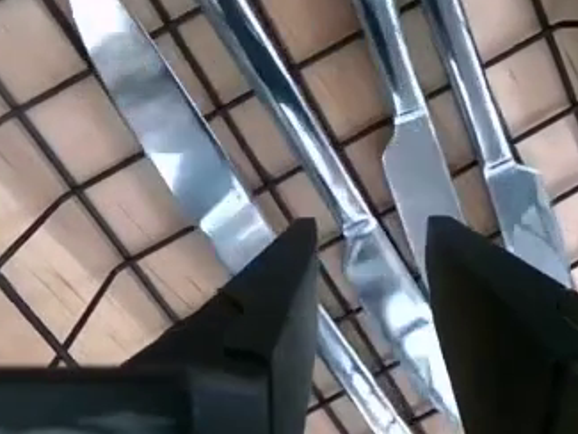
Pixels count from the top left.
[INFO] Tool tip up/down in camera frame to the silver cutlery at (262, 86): up
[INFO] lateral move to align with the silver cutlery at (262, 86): left: 0.03 m
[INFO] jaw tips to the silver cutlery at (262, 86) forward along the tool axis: 0.07 m
